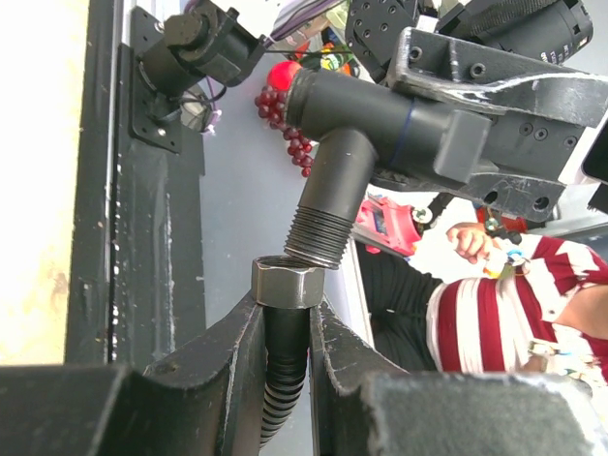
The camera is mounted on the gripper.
Q: Camera-to-surface at <289, 319> range, in centimetres?
A: Somewhere near 11.7 cm.
Q: Tell me how much more distant the surface at <407, 261> is than the surface at <5, 270>. (Unit: centimetres)
A: Close to 93.2 cm.
Q: Which is closer to the camera if you compare the surface at <586, 292> and the surface at <302, 440>?
A: It's the surface at <302, 440>.
